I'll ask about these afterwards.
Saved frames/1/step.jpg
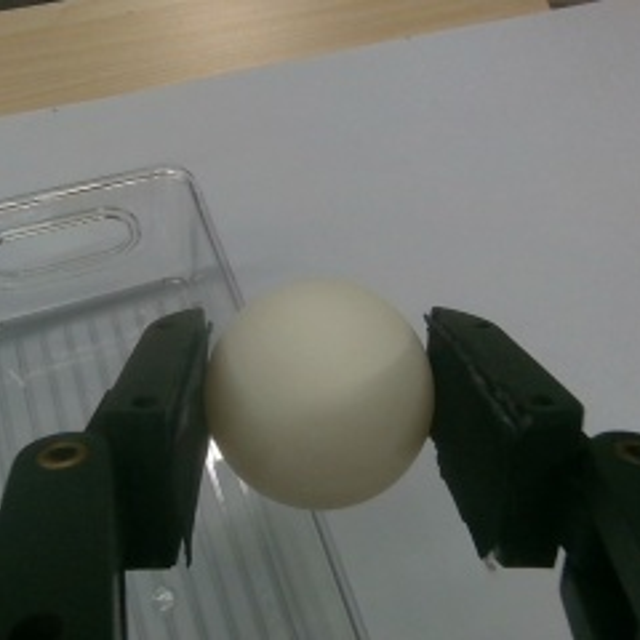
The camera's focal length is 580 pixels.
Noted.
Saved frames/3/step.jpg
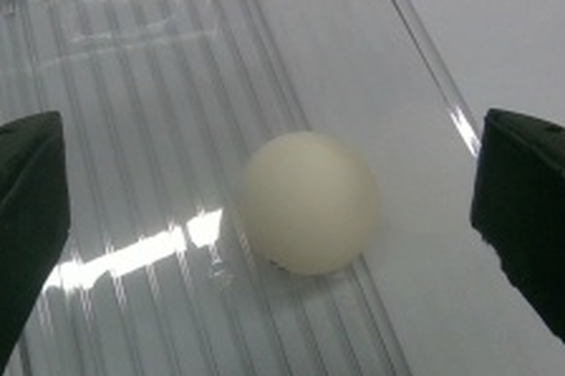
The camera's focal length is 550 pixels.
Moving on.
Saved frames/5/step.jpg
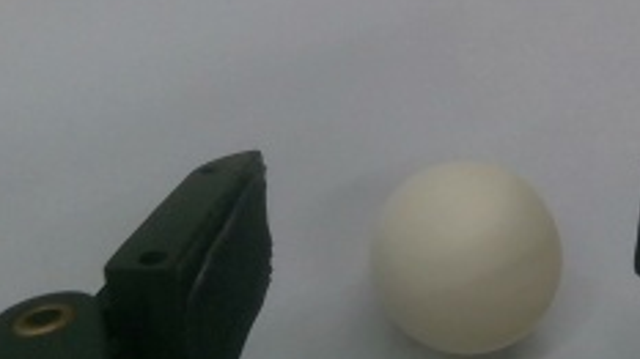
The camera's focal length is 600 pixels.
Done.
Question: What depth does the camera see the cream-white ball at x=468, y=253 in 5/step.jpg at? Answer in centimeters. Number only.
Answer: 11.2

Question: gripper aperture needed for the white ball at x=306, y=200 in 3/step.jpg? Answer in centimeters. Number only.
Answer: 3.9

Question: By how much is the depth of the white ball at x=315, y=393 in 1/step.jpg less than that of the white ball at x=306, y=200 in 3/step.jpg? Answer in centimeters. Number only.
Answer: 5.8

